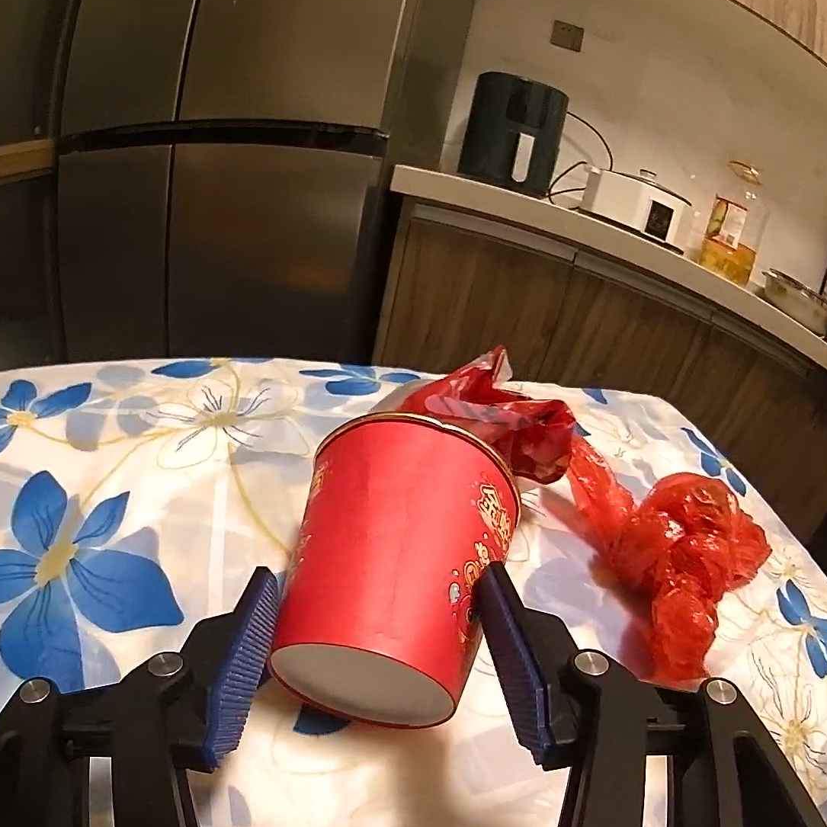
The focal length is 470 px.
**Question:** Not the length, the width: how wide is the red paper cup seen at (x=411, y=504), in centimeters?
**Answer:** 5.0

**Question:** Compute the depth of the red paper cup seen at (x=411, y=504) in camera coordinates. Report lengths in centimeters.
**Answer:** 12.7

